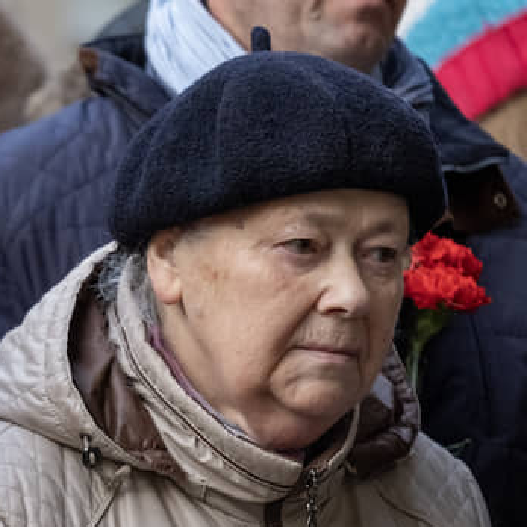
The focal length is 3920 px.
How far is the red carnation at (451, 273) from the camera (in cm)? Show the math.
Edges: (404, 291), (486, 291)
True span ≈ 14.1 cm
Apparent span = 486 − 404 = 82 px
Distance from the camera = focal length × true span / apparent span = 3920 × 14.1 / 82 = 674.0 cm
